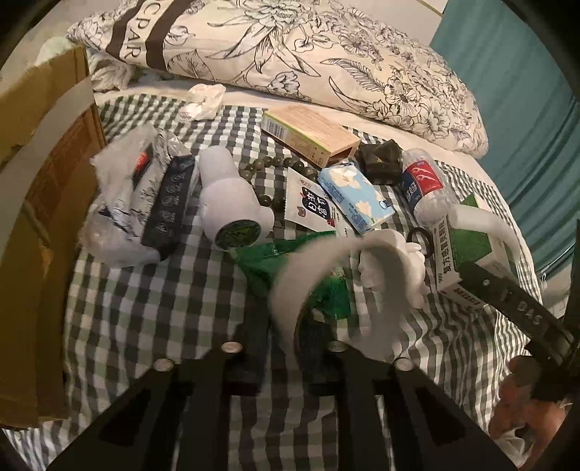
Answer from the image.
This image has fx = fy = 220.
camera to the tissue pack at (x=355, y=196) distance pls -> Around 197 mm.
Tell me whether the point at (x=219, y=275) is closer to the camera than the checked cloth at (x=152, y=308). (yes/no) -> no
Which object, the point at (x=194, y=231) or the dark pouch at (x=381, y=159), has more distance to the camera? -> The more distant is the dark pouch at (x=381, y=159).
If I'm looking through this camera, how far away is the tan carton at (x=312, y=134)? -> Roughly 225 mm from the viewpoint.
